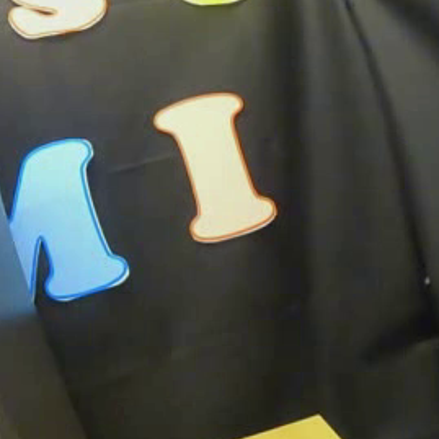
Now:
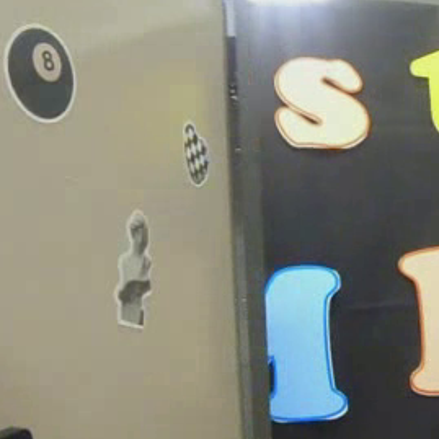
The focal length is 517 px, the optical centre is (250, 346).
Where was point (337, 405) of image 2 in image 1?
[116, 271]
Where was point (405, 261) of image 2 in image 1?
[159, 118]
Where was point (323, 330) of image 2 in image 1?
[86, 199]
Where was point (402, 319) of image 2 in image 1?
[166, 172]
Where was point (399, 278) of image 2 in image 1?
[155, 134]
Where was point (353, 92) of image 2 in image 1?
out of view
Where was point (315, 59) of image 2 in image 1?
out of view
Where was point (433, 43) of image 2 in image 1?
out of view
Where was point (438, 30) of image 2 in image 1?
out of view
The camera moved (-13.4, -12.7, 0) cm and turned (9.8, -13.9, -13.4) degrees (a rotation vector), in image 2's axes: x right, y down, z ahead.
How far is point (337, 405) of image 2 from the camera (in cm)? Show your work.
Match in image 1: (116, 271)
Lens distortion: too large to triangulate
Estimated depth ≈ 83.2 cm
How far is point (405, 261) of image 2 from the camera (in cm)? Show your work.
Match in image 1: (159, 118)
Lens distortion: too large to triangulate
Estimated depth ≈ 84.6 cm
